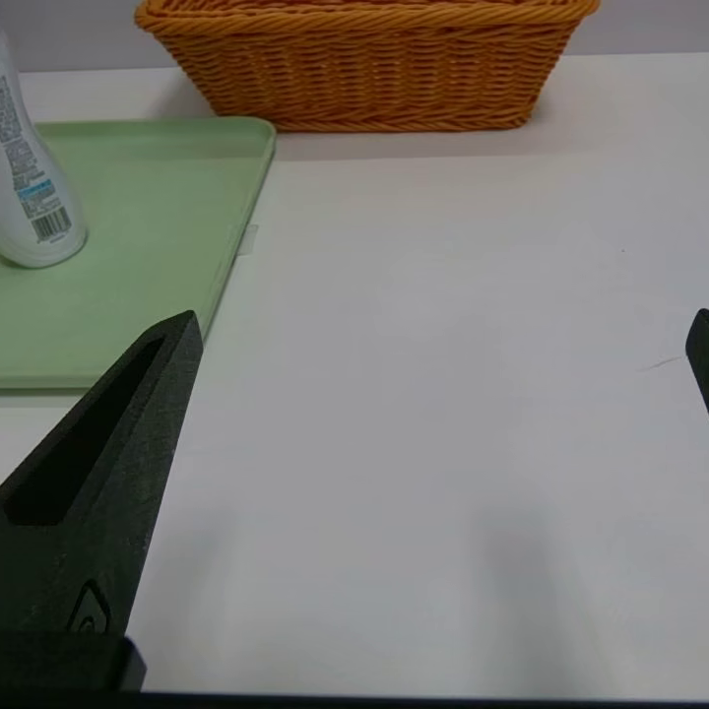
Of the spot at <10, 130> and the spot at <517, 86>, the spot at <10, 130> is higher.
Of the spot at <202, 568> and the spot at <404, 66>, the spot at <202, 568> is lower.
